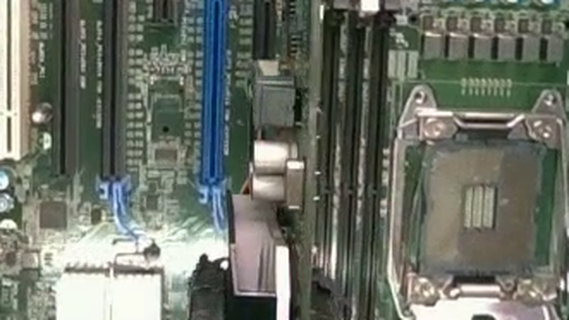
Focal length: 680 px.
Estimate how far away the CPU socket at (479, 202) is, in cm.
28.9
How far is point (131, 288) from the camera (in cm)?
28.6
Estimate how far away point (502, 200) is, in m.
0.289
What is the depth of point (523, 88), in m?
0.287
